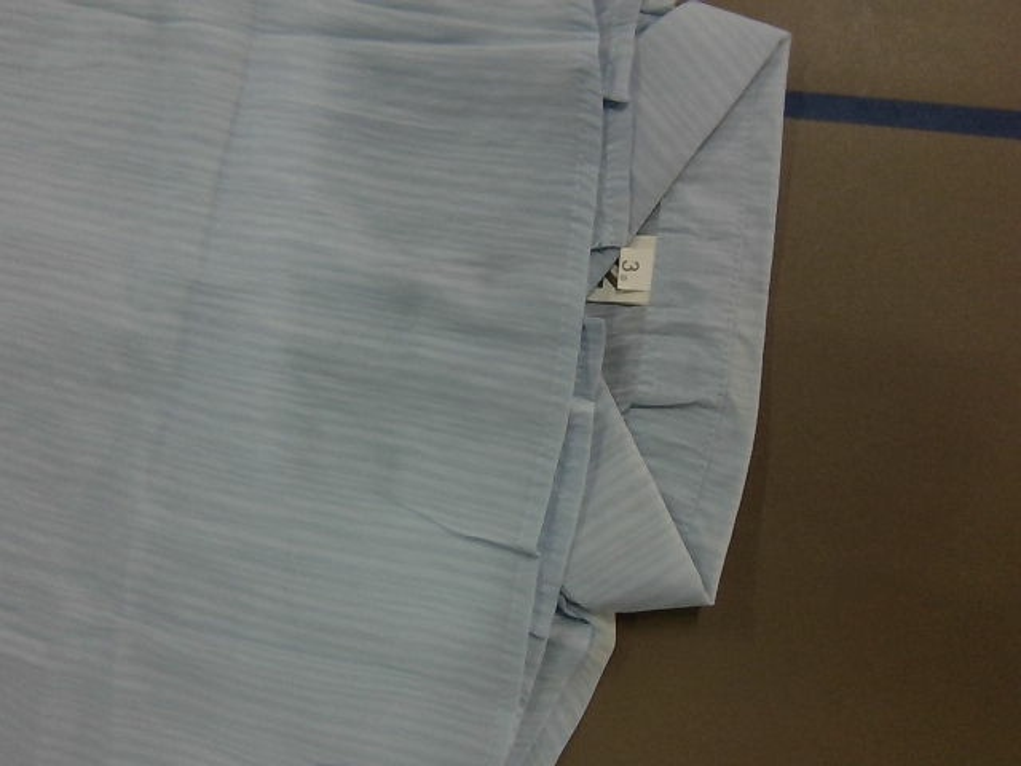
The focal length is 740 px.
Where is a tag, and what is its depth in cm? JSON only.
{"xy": [626, 286], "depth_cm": 26.7}
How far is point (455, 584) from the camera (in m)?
0.265
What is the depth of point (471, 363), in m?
0.271
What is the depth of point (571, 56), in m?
0.273
